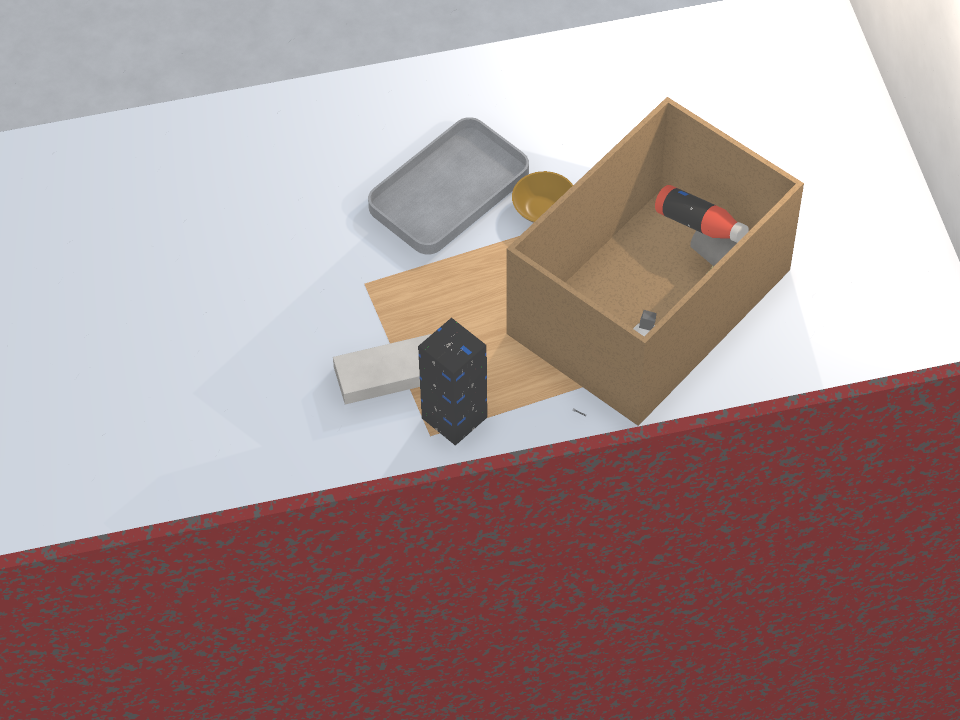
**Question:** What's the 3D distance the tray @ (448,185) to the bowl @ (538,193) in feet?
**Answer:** 0.5 feet

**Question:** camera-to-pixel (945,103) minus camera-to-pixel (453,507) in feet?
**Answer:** 1.8 feet

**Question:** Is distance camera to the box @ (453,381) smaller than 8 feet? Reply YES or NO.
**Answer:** NO

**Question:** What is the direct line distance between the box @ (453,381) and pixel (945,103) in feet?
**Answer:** 3.0 feet

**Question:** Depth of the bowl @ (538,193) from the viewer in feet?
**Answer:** 13.1 feet

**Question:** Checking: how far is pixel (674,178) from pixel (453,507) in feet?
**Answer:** 2.9 feet

